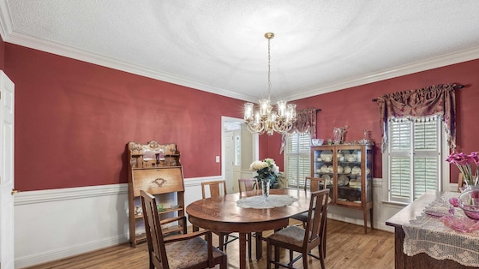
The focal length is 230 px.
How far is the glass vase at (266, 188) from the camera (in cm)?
274.2
